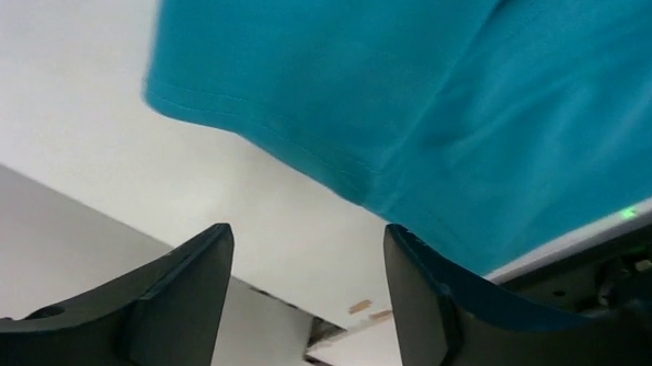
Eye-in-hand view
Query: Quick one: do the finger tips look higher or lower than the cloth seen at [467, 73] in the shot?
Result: In the shot, the finger tips appear lower than the cloth seen at [467, 73].
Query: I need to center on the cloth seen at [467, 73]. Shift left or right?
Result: Right, no doubt.
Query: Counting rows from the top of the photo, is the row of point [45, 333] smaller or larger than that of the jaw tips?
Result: The row number is larger for point [45, 333].
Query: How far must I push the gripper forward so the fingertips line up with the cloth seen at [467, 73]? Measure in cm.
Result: Looks like 5.1 centimetres.
